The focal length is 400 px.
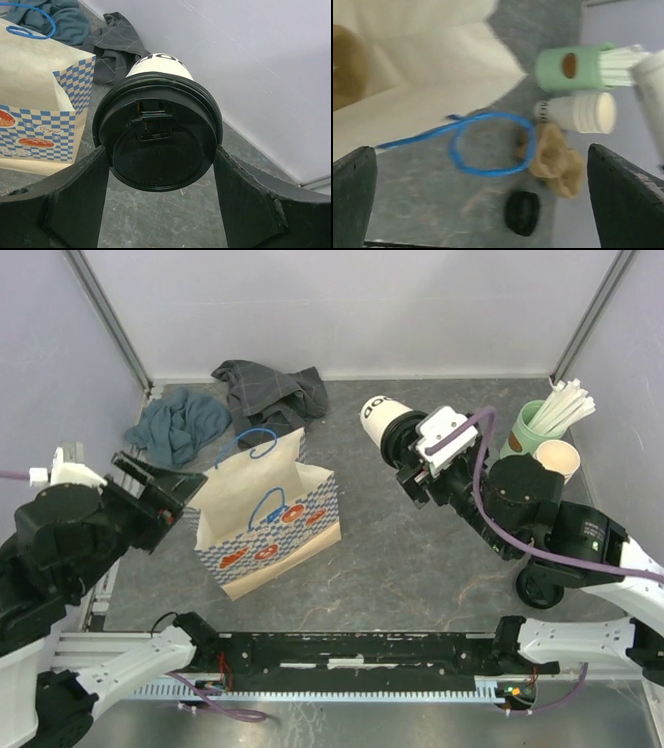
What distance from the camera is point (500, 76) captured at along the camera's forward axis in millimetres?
393

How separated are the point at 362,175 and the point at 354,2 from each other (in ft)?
1.27

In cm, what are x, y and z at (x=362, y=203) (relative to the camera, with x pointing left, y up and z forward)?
(4.6, -2.7, 13.1)

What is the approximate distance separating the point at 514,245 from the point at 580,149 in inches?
12.84

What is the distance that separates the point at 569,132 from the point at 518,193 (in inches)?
11.74

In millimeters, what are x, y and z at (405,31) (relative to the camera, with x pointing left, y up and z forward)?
(103, 103, 428)

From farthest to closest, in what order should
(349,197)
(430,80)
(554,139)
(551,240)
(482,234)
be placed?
(551,240) → (554,139) → (482,234) → (430,80) → (349,197)

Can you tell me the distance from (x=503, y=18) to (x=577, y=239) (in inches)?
22.46

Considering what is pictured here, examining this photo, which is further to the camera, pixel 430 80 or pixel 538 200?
pixel 538 200

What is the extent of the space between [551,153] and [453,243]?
11.68 inches

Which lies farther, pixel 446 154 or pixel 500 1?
pixel 500 1

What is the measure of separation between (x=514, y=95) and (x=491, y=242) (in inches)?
12.14

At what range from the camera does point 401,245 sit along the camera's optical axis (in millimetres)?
626

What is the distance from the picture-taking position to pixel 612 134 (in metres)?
1.01

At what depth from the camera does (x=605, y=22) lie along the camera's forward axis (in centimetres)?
112.0

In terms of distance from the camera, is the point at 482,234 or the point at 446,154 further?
the point at 482,234

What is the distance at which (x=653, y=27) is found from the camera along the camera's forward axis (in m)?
1.03

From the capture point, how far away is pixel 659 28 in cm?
101.9

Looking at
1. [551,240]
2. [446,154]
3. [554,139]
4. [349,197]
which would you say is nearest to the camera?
[349,197]

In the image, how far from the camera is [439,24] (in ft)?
1.28

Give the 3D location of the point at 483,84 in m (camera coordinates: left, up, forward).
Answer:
(0.015, 0.039, 0.380)

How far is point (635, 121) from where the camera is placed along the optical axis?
0.99 meters

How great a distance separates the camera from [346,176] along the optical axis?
0.381ft
